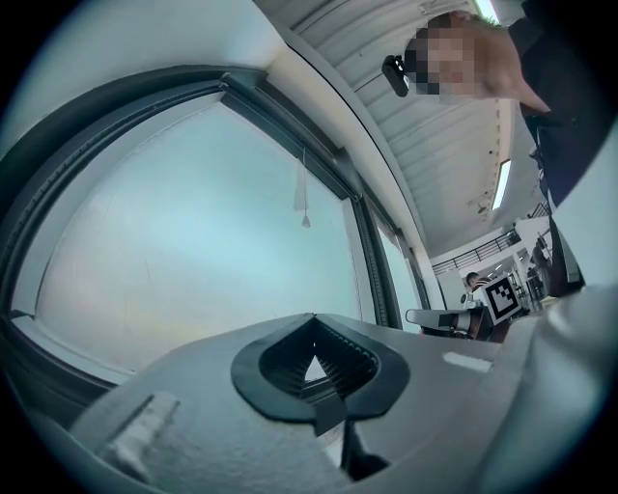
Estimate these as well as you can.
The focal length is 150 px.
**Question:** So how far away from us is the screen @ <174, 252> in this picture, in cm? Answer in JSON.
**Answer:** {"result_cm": 17.9}

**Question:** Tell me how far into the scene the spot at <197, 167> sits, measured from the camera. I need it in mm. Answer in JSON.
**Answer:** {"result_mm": 251}

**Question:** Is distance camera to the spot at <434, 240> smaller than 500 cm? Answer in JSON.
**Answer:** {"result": true}

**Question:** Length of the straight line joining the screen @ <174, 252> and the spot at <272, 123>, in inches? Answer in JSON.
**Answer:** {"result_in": 20.6}

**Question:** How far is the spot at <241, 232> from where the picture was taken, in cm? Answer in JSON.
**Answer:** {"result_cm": 28.8}

